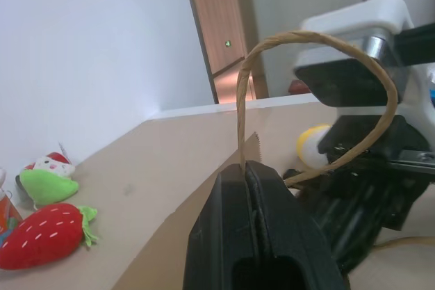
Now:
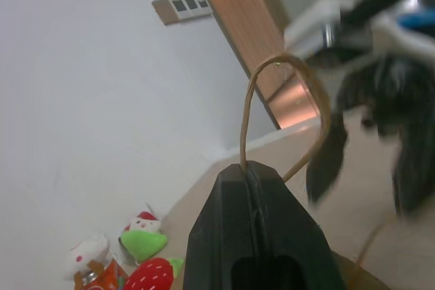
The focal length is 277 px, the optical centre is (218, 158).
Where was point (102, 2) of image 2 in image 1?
out of view
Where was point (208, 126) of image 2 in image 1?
[149, 80]
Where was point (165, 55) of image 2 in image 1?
out of view
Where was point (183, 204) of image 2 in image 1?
[103, 154]
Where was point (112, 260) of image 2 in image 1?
[5, 197]
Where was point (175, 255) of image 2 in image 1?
[87, 204]
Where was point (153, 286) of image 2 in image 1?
[55, 233]
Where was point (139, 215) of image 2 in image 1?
[49, 155]
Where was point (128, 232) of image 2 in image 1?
[30, 171]
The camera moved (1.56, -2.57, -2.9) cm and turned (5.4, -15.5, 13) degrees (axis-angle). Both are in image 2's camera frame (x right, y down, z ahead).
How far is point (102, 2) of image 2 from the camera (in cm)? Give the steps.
Same point in image 1: out of view, so can't triangulate
Estimated depth: about 82.0 cm
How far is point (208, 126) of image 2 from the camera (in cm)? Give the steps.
Same point in image 1: (149, 80)
Lens distortion: small
Without the rotation = (149, 80) rotated by (-5.4, 15.5, -13) degrees = (213, 118)
Shift in y = 118 - 126 = -8 px, too small to triangulate
Estimated depth: about 98.7 cm
